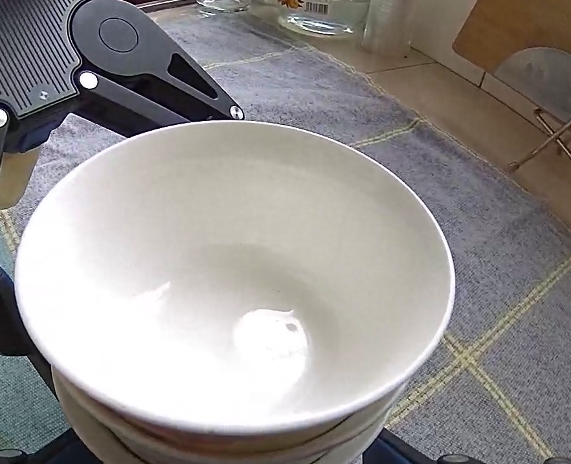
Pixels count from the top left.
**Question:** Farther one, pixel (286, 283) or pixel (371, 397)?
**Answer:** pixel (286, 283)

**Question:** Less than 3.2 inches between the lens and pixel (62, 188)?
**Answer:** no

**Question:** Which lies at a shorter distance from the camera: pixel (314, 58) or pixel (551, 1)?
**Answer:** pixel (551, 1)

